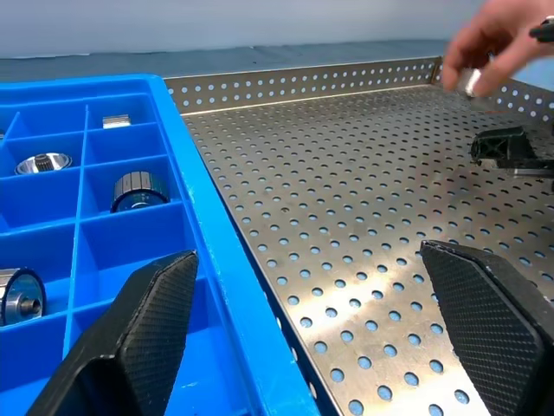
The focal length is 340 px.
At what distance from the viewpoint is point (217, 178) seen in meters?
0.292

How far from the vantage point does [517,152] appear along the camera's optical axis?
0.290 meters

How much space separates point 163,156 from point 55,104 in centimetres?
14.2

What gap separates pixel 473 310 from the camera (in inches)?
3.07

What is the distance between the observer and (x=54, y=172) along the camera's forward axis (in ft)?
0.689

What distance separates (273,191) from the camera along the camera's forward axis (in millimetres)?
282

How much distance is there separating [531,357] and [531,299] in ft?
0.037

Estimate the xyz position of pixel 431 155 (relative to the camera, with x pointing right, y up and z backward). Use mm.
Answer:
(156, 55, -346)

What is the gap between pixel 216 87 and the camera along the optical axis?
1.353 ft

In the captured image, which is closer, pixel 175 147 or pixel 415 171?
pixel 175 147

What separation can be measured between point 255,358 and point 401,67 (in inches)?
20.76

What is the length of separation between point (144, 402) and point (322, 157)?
0.288 metres

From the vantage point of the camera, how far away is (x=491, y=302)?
0.072m

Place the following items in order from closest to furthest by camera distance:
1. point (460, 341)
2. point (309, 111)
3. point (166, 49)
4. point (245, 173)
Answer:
point (460, 341), point (245, 173), point (309, 111), point (166, 49)

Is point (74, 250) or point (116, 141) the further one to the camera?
point (116, 141)

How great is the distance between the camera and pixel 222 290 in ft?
0.397

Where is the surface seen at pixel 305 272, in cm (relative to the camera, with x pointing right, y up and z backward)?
(1.8, -3.9, -21.3)

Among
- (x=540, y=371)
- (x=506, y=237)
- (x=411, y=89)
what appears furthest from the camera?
(x=411, y=89)

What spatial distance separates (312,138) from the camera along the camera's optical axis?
0.367 meters

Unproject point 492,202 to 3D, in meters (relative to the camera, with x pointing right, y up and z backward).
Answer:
(0.181, 0.006, -0.285)

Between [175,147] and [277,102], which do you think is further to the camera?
[277,102]

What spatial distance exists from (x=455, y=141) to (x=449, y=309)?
337mm

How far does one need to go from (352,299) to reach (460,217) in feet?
0.426
